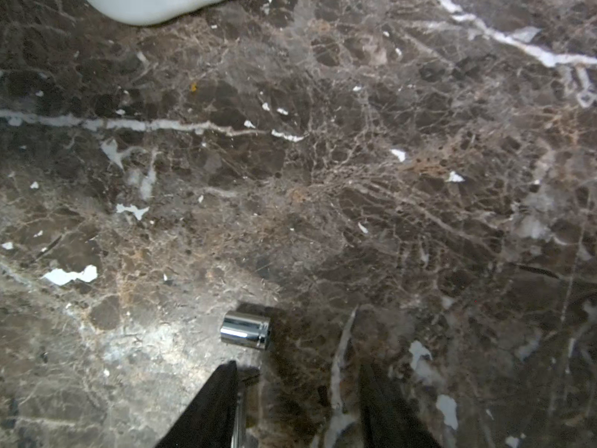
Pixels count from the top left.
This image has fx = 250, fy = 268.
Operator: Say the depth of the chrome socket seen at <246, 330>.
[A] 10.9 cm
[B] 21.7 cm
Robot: A
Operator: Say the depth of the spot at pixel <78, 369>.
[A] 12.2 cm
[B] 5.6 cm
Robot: A
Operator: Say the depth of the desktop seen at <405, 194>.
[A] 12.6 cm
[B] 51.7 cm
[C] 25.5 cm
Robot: A
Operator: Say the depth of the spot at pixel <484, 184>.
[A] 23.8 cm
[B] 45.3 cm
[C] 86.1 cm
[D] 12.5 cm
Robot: D
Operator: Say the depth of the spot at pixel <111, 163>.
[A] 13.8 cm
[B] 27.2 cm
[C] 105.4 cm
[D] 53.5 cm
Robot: A
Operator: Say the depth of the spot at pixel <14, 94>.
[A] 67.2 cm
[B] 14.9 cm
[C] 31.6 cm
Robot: B
